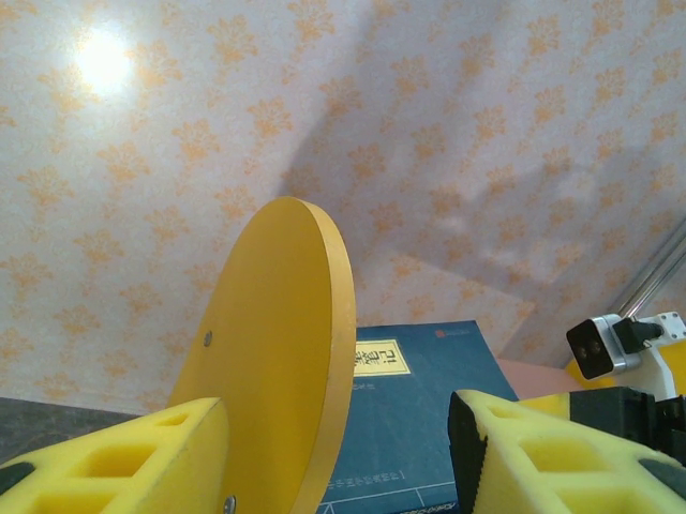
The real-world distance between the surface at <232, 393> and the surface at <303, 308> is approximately 9 centimeters.
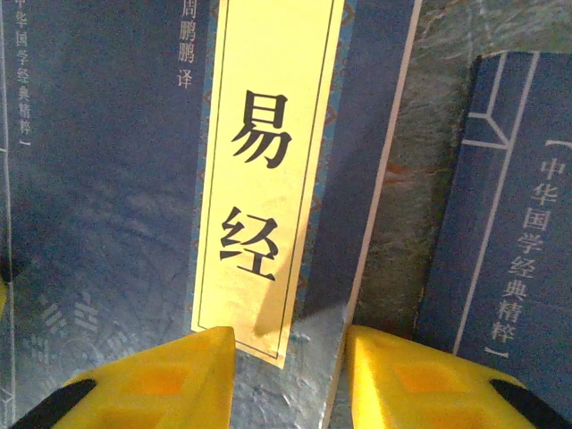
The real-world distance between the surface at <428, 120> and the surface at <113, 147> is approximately 9 centimeters.
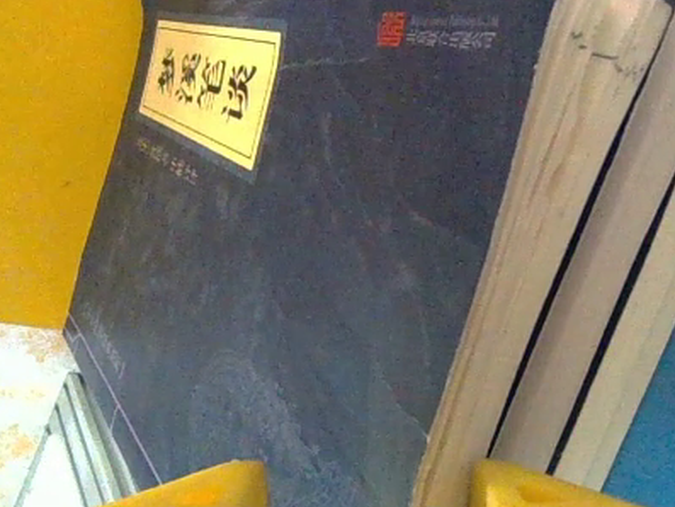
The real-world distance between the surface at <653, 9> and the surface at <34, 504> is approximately 84 centimeters.
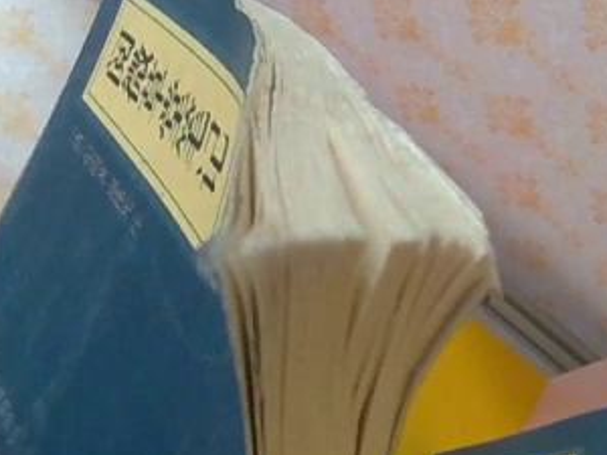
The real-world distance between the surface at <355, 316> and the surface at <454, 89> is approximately 64 centimeters.
